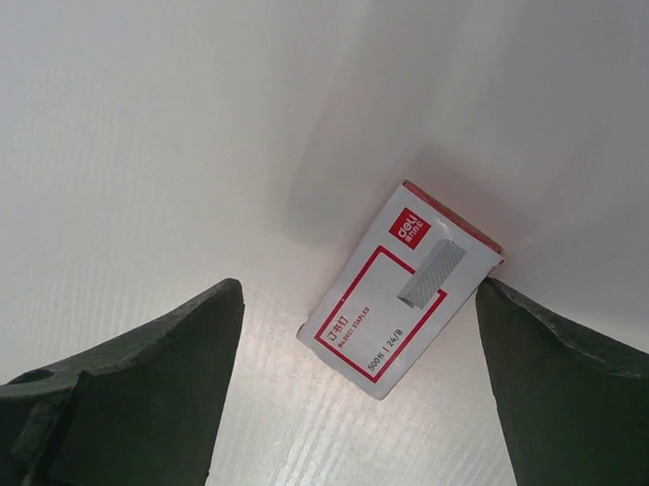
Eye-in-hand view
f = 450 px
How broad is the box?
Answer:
Probably around 1.5 inches.
